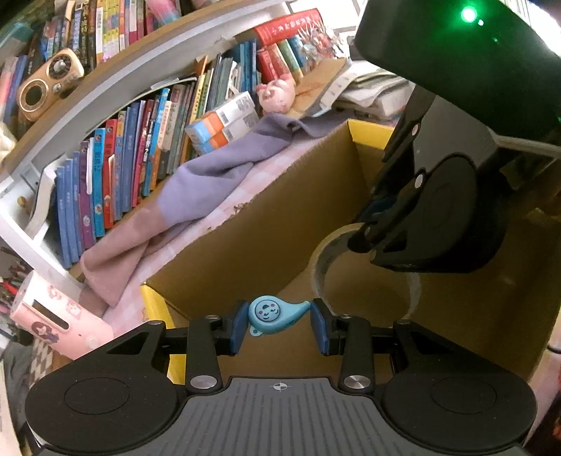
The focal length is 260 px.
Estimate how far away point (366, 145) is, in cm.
23.2
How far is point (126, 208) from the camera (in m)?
0.503
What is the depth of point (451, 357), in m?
0.063
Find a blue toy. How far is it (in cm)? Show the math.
Pixel: (271, 315)
Edge pixels: (278, 298), (281, 330)
Span in pixels = √((281 − 278)² + (330 − 298)²) = 32 px
True span ≈ 1.9 cm
Depth = focal length × true span ÷ span in pixels = 260 × 1.9 ÷ 32 = 15.4 cm
